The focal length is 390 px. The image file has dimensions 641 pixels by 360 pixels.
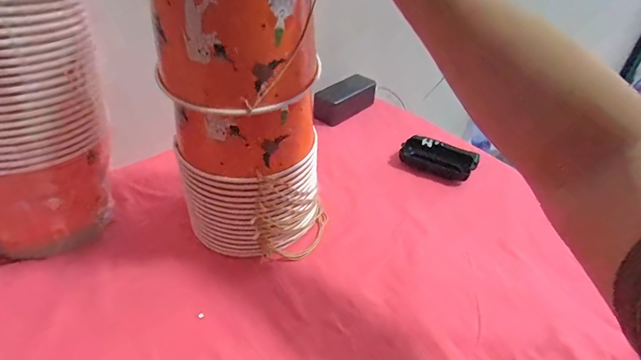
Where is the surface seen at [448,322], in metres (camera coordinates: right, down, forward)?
(0.135, 0.150, 0.411)

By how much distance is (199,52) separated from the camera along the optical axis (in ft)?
1.020

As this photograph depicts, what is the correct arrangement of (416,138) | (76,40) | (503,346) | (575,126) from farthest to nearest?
(416,138)
(503,346)
(76,40)
(575,126)

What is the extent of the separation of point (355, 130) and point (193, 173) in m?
0.371

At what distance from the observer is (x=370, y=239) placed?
0.498 metres

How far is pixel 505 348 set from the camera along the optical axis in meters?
0.391

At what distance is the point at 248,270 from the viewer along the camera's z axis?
445 millimetres

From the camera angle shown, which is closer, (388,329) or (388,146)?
(388,329)

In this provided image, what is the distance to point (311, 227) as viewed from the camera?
1.669 ft

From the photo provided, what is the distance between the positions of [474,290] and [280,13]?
0.362 m

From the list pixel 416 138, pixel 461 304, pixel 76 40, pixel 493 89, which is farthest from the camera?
pixel 416 138

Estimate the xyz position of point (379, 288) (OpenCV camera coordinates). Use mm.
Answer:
(67, 122, 440)

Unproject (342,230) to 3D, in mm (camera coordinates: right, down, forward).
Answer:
(28, 66, 505)

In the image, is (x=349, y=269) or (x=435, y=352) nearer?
(x=435, y=352)

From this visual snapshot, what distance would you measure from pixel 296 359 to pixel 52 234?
30.5 centimetres

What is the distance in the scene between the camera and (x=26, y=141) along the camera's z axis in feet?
1.172

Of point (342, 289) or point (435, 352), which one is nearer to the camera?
point (435, 352)

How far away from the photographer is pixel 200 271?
44.1 cm

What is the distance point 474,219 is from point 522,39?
0.352 meters

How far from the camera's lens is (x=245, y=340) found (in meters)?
0.386

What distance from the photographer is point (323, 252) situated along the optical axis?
1.561 feet

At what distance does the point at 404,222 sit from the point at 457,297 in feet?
0.406

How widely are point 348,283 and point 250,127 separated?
207mm
